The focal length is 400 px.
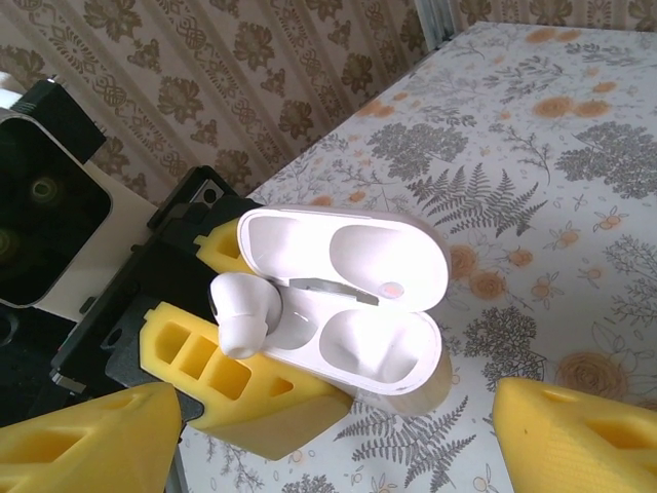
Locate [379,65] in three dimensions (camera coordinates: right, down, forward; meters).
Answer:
(0.089, -0.336, 0.741)

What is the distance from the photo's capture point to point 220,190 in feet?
0.56

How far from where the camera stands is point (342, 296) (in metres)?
0.10

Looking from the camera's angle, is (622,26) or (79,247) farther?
(622,26)

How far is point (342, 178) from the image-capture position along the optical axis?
0.56m

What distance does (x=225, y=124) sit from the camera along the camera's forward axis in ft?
2.15

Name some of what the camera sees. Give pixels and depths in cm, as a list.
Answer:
- white charging case (349,297): 10.0 cm

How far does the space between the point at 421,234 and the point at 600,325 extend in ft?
0.93

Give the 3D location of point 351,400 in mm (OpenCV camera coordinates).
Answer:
(5, 40, 105)

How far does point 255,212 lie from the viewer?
4.19 inches

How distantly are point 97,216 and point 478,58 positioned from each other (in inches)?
24.88

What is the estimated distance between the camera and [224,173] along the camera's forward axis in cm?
69.0

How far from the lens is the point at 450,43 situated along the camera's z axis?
2.227ft

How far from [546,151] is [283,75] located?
432 mm

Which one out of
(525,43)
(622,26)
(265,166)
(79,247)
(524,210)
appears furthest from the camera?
(265,166)

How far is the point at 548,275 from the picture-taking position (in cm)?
33.5
